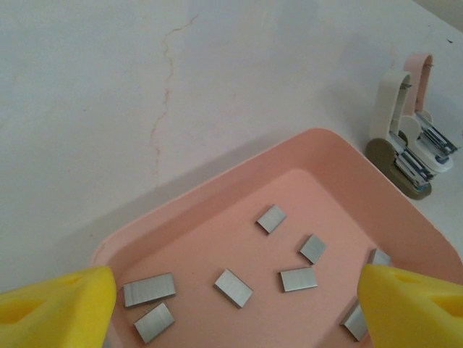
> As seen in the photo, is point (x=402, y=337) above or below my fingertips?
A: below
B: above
A
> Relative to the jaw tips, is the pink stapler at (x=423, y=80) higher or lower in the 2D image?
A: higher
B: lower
A
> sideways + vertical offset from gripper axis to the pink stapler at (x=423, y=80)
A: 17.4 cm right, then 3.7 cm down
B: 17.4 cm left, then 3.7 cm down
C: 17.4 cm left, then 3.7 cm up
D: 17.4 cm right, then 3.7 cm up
D
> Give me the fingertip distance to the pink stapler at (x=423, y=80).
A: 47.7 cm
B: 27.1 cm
B
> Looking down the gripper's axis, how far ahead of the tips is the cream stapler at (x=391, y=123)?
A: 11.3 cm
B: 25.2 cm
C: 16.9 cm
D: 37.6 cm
C
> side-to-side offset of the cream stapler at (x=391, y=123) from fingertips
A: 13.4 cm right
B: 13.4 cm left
A
